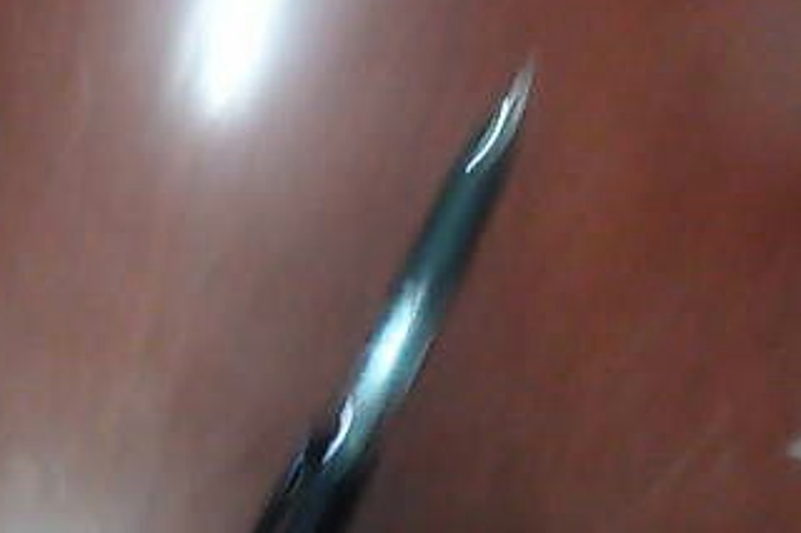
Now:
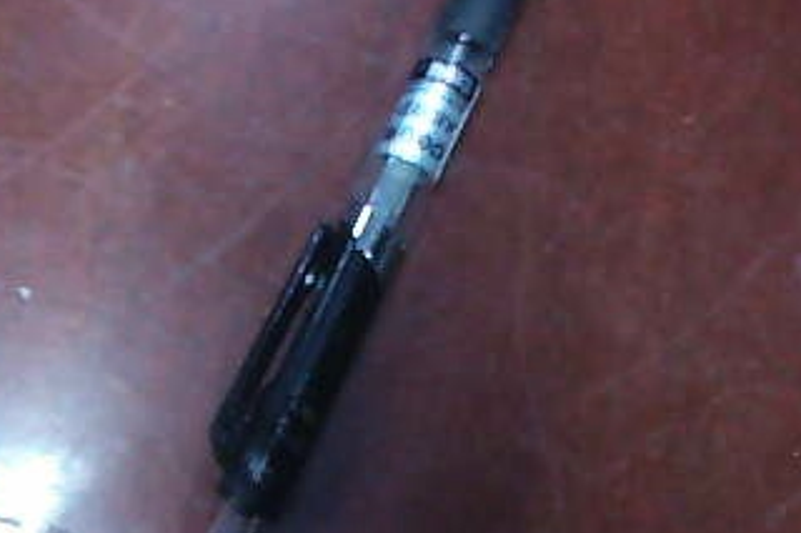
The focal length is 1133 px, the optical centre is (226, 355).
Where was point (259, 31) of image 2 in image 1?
[255, 267]
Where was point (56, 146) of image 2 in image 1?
[88, 362]
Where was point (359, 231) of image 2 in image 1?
[340, 430]
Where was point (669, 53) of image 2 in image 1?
[597, 282]
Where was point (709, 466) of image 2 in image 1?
out of view
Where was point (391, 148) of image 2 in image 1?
[366, 361]
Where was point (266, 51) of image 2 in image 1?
[262, 283]
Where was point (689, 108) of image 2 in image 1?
[617, 326]
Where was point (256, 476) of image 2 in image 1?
out of view
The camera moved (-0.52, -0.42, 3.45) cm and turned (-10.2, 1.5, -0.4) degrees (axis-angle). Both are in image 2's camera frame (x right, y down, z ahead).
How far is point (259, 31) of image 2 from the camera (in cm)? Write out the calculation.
In image 1: (255, 267)
Lens distortion: small
With the camera's turn undone = (255, 267) rotated by (10.2, -1.5, 0.4) degrees = (227, 59)
Parallax in x = 227 - 259 = -32 px
Pixels from centre = 227 - 226 = 1 px
Depth = (focal length * move right - pixels from centre * move ahead) / parallax = (1133 * (-0.52) - 1 * 3.45) / (-32) = (-589.16 - 3.45) / (-32) = -592.61 / (-32) = 18.5 cm
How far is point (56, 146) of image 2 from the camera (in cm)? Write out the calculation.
In image 1: (88, 362)
Lens distortion: small
With the camera's turn undone = (88, 362) rotated by (10.2, -1.5, 0.4) degrees = (56, 157)
Parallax in y = 157 - 146 = 11 px
Pixels from centre = 157 - 355 = -198 px
Depth = (focal length * move down - pixels from centre * move ahead) / parallax = (1133 * (-0.42) - (-198) * 3.45) / 11 = (-475.86 - (-683.1)) / 11 = 207.24 / 11 = 18.8 cm
